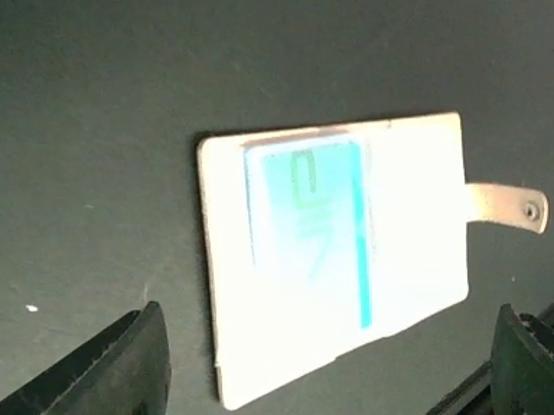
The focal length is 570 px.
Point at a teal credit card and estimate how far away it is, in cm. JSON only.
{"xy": [305, 185], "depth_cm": 23.3}
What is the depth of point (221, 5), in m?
0.216
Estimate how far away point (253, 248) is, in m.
0.220
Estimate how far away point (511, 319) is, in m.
0.087
